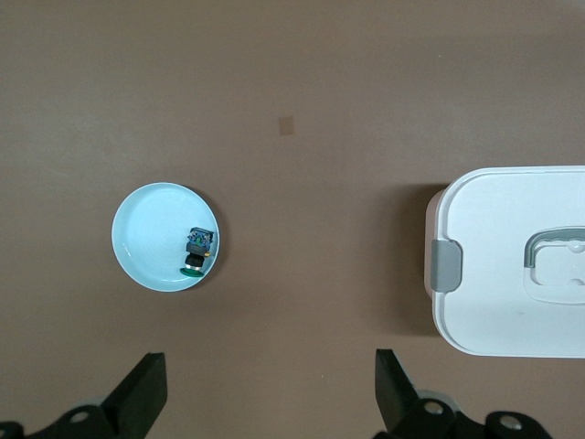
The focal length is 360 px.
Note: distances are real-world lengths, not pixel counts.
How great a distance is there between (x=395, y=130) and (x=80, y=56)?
536mm

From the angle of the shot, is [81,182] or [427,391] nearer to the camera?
[427,391]

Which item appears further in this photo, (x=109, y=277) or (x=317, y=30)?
(x=109, y=277)

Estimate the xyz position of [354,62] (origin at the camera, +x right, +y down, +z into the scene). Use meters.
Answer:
(0.094, -0.257, 0.564)

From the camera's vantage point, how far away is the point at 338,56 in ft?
1.851

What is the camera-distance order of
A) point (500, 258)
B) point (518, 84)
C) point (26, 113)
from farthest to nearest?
point (26, 113), point (518, 84), point (500, 258)

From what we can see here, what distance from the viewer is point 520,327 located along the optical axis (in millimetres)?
436

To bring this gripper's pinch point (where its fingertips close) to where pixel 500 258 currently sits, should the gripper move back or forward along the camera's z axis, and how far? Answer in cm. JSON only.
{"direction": "forward", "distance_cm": 26.6}

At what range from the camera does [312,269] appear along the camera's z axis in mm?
602

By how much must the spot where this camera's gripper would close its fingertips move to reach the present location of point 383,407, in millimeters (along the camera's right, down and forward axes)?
(44, 8, -29)

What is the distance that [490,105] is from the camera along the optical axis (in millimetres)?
559

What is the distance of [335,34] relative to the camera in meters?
0.561

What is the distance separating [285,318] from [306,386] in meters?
0.129

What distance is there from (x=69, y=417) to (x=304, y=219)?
19.79 inches

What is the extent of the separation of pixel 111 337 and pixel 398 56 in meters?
0.688

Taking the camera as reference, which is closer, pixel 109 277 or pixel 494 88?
pixel 494 88

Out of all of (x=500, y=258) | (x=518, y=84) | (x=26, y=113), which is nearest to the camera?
(x=500, y=258)

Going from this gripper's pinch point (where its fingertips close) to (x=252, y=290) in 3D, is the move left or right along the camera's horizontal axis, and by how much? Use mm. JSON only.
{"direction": "left", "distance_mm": 63}

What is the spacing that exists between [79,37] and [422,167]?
0.606m

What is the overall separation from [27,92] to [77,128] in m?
0.102

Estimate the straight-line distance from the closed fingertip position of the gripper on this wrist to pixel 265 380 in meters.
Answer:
0.511

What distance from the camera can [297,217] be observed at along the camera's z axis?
0.594m

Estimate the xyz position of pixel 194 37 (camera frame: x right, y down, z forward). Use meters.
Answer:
(-0.165, -0.303, 0.573)

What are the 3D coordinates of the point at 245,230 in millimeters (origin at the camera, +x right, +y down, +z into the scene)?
(-85, 11, 601)

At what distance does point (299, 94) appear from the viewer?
1.881 feet

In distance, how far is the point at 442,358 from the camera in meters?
0.604

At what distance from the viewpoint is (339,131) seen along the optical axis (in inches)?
22.68
